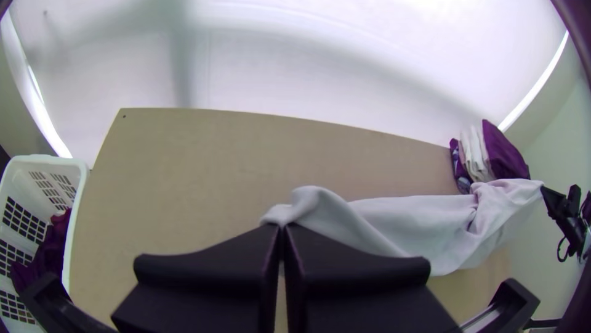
please estimate depth for the spot at pixel (383, 66)
A) 24.6 in B) 15.9 in
-> B)
Distance of the spot at pixel (397, 277) from the lens?
A) 1.5 in B) 0.5 in C) 1.1 in D) 0.8 in
-> A)
Distance from camera to the spot at pixel (126, 195): does it exceed 20 in?
A) Yes B) No
-> B)
Estimate the distance from the camera to the spot at pixel (381, 120).
A) 21.7 in B) 45.3 in
-> A)
